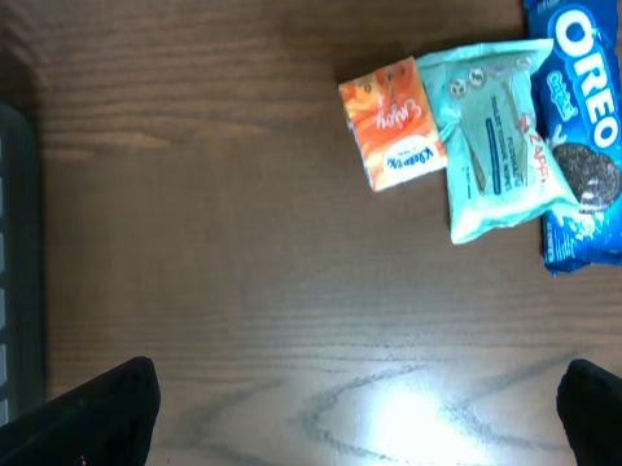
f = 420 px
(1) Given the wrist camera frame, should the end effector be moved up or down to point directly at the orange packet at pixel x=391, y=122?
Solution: I'd say up.
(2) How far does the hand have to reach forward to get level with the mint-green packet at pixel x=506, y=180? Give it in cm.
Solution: Roughly 18 cm.
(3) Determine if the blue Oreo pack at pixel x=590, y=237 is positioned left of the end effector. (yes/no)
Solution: No
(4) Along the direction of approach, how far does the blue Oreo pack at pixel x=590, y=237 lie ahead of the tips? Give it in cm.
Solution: 17 cm in the pointing direction.
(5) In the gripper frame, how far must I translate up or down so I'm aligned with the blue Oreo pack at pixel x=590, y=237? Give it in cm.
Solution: It's 5 cm down in the gripper's frame.
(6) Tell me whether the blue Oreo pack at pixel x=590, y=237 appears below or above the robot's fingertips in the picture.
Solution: In the picture, the blue Oreo pack at pixel x=590, y=237 is above the robot's fingertips.
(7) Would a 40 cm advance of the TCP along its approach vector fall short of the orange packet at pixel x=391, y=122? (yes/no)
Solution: No
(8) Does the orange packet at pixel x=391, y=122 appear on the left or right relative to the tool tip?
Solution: Right, I think.
